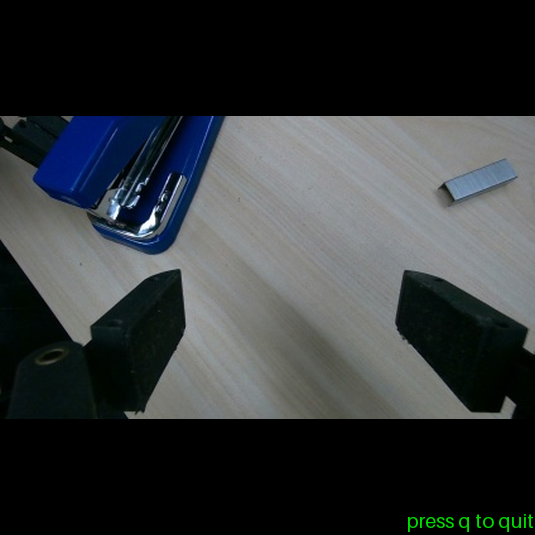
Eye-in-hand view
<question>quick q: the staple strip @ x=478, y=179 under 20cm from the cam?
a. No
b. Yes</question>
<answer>b</answer>
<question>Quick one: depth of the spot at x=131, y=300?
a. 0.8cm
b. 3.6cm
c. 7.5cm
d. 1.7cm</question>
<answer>c</answer>
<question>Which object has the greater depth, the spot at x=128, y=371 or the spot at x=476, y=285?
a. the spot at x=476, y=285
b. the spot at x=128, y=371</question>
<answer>a</answer>
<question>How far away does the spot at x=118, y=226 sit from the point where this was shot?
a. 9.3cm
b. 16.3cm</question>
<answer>b</answer>
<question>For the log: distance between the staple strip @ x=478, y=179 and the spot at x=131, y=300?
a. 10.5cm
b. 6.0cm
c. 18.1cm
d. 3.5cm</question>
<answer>c</answer>
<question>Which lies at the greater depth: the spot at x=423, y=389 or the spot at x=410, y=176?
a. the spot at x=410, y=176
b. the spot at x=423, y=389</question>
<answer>a</answer>
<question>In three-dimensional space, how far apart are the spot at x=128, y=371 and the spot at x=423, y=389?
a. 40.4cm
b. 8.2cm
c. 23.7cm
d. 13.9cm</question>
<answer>d</answer>
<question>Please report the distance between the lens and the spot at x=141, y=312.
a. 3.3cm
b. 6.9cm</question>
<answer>b</answer>
